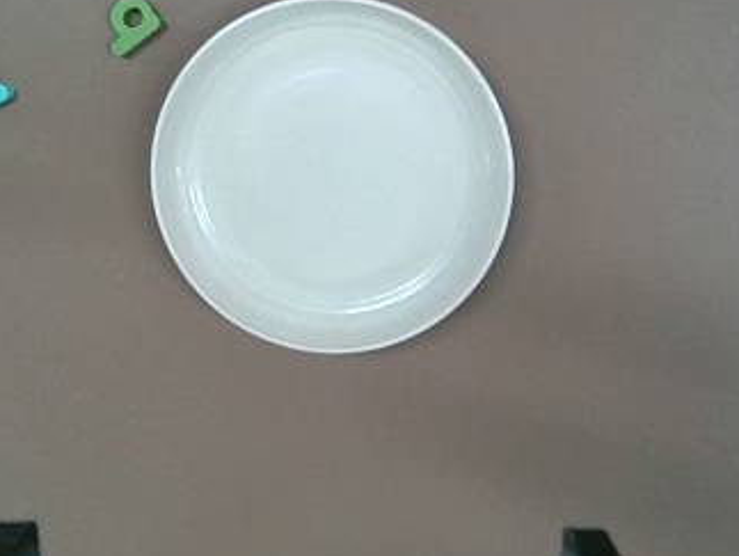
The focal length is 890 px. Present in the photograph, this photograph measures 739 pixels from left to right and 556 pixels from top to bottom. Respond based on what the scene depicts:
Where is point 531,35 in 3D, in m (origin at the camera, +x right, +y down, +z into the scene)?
(0.089, -0.133, 0.477)

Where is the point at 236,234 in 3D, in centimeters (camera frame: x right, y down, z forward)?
(-7.6, -2.5, 50.9)

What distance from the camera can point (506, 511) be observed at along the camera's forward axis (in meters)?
0.552

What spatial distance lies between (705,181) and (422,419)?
0.215 meters

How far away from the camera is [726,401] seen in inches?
20.71

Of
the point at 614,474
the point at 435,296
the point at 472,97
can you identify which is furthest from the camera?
the point at 614,474

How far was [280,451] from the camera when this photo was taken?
1.810 ft

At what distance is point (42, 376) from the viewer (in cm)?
54.8

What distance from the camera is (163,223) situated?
19.33 inches

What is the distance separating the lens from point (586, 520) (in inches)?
21.68

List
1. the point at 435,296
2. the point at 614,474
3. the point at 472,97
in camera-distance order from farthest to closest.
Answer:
1. the point at 614,474
2. the point at 435,296
3. the point at 472,97

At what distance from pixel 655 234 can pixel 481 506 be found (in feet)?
0.643

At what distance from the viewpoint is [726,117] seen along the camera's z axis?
0.483 metres

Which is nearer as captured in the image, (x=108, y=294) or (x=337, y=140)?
(x=337, y=140)

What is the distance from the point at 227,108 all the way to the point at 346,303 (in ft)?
0.425

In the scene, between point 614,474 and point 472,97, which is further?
point 614,474

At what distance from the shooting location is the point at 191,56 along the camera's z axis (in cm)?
49.0

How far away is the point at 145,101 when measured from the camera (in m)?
0.499

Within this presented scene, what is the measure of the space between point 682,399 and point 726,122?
164mm

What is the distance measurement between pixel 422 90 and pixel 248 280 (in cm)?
14.7

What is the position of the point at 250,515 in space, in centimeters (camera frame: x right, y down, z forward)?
(-7.5, 14.9, 56.5)

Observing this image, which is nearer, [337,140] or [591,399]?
[337,140]

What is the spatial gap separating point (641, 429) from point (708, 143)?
0.173m
